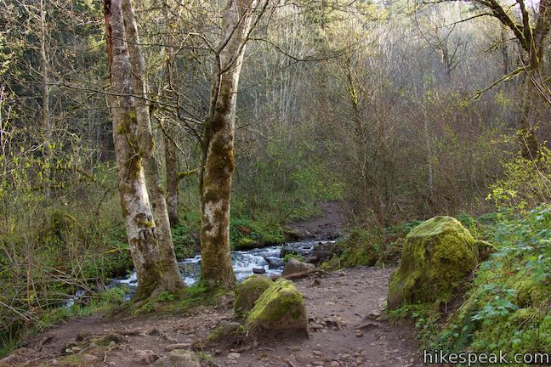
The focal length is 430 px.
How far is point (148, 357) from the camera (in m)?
4.326
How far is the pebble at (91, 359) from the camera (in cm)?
419.5
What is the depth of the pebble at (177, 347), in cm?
505.9
